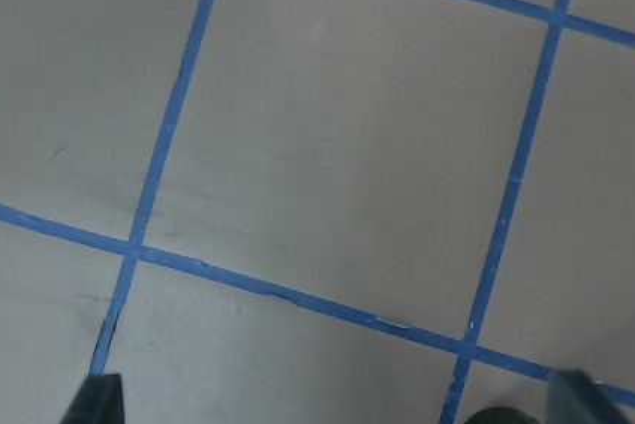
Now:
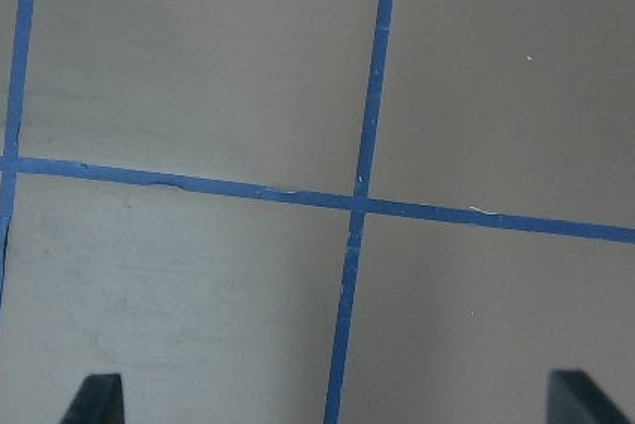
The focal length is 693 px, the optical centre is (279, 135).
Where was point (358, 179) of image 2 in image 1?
[470, 324]
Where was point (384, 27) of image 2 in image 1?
[516, 179]
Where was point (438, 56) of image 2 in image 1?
[566, 215]
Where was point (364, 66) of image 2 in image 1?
[492, 214]
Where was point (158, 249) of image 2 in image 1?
[260, 360]
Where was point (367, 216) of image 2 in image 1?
[473, 363]
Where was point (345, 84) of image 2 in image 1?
[470, 228]
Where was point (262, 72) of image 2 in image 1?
[391, 203]
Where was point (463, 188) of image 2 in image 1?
[573, 351]
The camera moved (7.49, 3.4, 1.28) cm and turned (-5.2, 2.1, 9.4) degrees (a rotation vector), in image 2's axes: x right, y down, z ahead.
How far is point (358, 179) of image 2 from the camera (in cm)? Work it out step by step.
Same point in image 1: (470, 324)
Lens distortion: small
Corrected for the turn = (470, 324) rotated by (5.2, -2.1, -9.4) degrees = (462, 226)
Disparity in x = 462 - 358 = 104 px
Pixels from centre = 462 - 279 = 183 px
Depth = (focal length * move right - pixels from centre * move ahead) / disparity = (693 * 7.49 - 183 * 1.28) / 104 = (5190.57 - 234.24) / 104 = 4956.33 / 104 = 47.7 cm
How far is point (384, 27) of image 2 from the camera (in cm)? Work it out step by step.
Same point in image 1: (516, 179)
Lens distortion: small
Corrected for the turn = (516, 179) rotated by (5.2, -2.1, -9.4) degrees = (487, 79)
Disparity in x = 487 - 384 = 103 px
Pixels from centre = 487 - 279 = 208 px
Depth = (focal length * move right - pixels from centre * move ahead) / disparity = (693 * 7.49 - 208 * 1.28) / 103 = (5190.57 - 266.24) / 103 = 4924.33 / 103 = 47.8 cm
